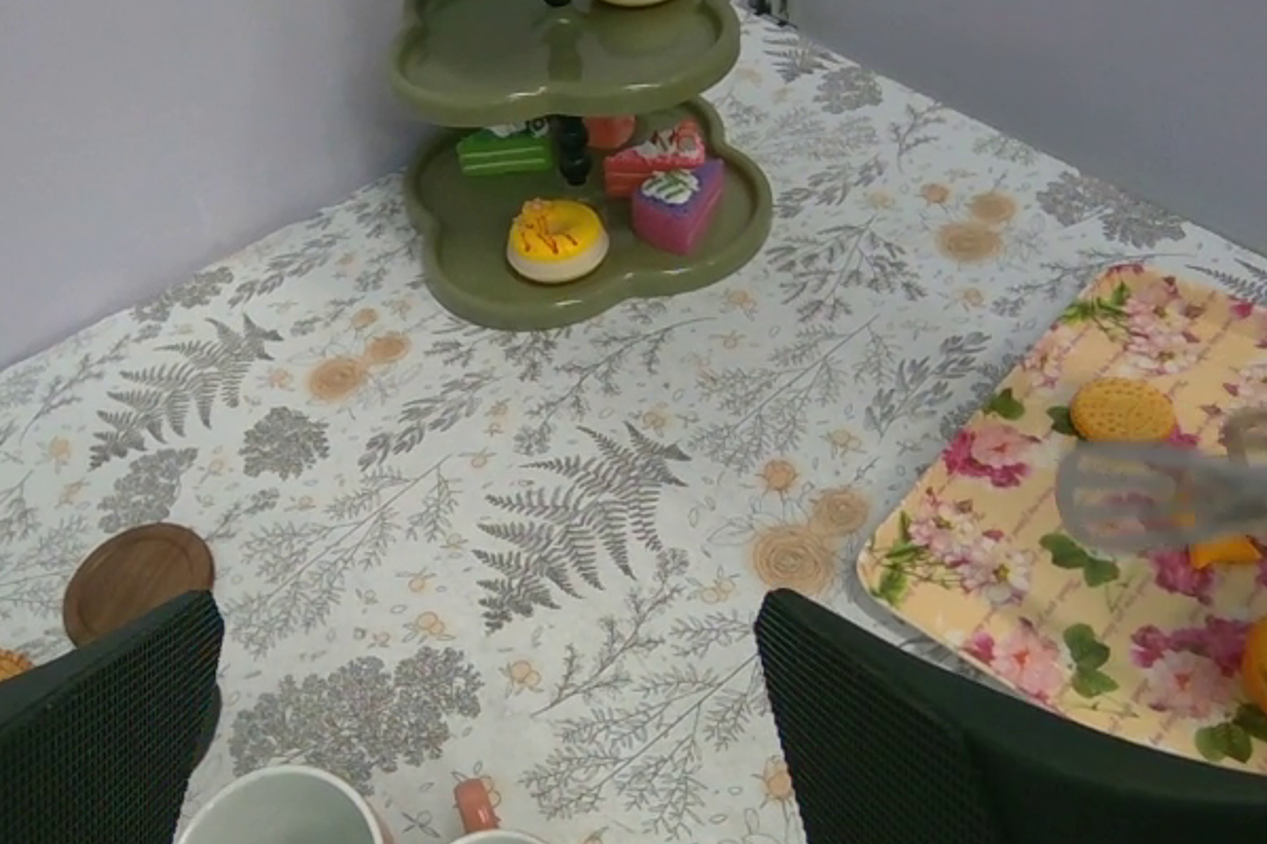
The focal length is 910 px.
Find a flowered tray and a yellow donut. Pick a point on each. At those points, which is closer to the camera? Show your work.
Flowered tray: pixel (1109, 633), depth ≈ 42.3 cm
Yellow donut: pixel (555, 233), depth ≈ 61.2 cm
Depths: 42.3 < 61.2
Closer: flowered tray
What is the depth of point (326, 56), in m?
0.658
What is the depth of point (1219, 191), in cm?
58.7
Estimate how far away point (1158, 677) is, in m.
0.408
